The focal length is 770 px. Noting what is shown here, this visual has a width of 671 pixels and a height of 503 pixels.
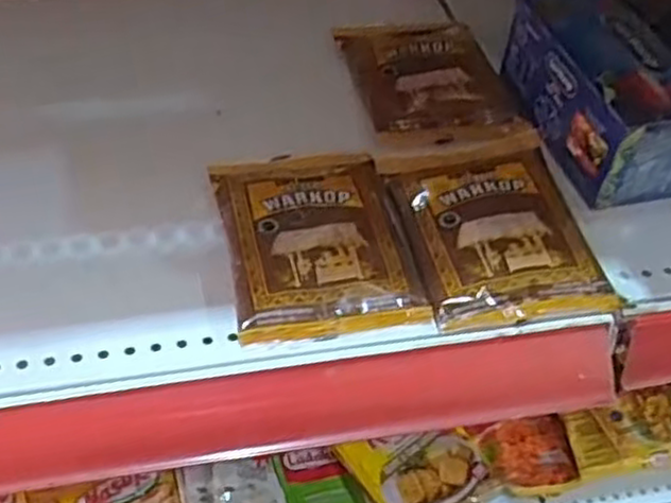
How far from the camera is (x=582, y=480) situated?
640 millimetres

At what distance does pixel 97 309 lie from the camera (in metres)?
0.376

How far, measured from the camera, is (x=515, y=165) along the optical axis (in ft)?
1.463

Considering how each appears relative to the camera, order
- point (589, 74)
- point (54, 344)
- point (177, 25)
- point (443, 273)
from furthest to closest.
point (177, 25), point (589, 74), point (443, 273), point (54, 344)

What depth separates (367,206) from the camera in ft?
1.383

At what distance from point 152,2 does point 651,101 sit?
0.366 m

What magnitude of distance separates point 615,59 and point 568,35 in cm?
3.1

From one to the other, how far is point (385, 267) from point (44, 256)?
179 millimetres

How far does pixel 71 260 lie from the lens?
1.306ft

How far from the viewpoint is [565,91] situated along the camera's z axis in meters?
0.454

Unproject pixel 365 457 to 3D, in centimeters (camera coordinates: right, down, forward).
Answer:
(2.4, 16.6, 60.2)

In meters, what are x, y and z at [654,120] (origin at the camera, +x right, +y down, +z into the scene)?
(0.161, -0.064, 0.411)

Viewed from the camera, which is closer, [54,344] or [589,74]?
[54,344]

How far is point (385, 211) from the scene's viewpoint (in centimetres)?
42.6

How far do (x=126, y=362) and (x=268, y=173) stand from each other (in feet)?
0.454

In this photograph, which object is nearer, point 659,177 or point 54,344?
point 54,344

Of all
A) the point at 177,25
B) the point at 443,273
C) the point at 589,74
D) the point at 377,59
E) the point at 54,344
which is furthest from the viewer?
the point at 177,25

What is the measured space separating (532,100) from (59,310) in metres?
0.305

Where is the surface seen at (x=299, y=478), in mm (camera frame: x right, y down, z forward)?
(-29, 184, 602)

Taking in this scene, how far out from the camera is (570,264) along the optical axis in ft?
1.310

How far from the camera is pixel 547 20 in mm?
469

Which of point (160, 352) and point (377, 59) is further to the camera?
point (377, 59)

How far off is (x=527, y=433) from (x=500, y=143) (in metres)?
0.309
